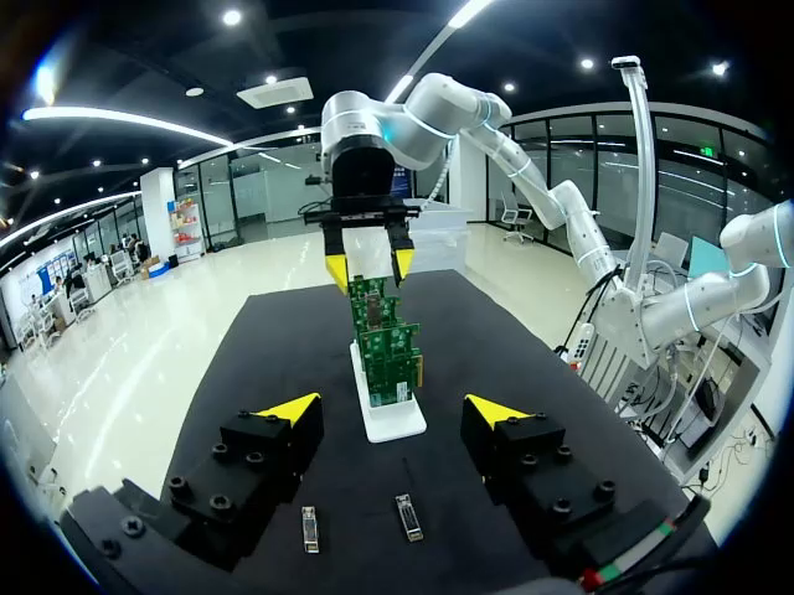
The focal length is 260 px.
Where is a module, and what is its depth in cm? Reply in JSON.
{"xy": [392, 362], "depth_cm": 29.5}
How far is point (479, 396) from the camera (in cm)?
37.3
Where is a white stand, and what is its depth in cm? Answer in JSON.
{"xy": [401, 420], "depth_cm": 33.0}
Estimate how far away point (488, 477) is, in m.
0.07
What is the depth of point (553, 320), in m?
2.12
